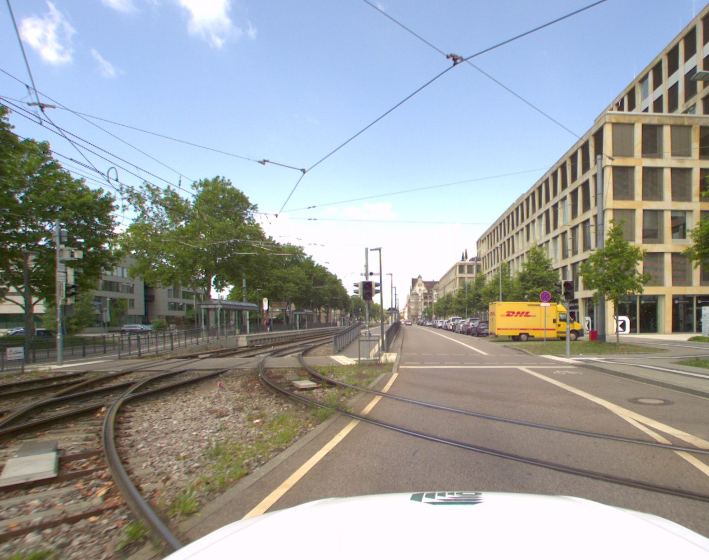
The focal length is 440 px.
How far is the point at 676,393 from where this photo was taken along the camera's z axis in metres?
6.96

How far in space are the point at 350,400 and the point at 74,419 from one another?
16.5 feet

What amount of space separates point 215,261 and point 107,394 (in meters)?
47.0

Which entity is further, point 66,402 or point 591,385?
point 66,402

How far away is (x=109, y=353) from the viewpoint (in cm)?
2315

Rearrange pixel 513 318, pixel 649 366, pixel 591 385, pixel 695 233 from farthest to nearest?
pixel 513 318
pixel 695 233
pixel 649 366
pixel 591 385

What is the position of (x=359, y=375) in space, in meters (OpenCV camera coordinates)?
(0.19, 2.40, 11.09)

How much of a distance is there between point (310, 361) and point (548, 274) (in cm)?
2506

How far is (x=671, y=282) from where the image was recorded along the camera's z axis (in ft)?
111

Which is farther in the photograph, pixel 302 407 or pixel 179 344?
pixel 179 344

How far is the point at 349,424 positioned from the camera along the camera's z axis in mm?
5846

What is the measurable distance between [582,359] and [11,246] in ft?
117

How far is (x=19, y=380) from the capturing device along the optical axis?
1390cm

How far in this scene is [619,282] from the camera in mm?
20639

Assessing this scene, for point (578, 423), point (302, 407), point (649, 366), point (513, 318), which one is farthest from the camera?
point (513, 318)

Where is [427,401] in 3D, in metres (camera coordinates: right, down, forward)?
(1.28, 2.06, 7.24)

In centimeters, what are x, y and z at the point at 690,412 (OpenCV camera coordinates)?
(492, 188, 543)

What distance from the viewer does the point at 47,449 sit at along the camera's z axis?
5.83 m

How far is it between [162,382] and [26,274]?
27.2 meters

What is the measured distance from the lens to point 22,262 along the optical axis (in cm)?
3349

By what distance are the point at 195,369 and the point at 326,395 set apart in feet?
27.1

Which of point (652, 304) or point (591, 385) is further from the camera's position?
point (652, 304)

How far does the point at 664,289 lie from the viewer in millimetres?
34041
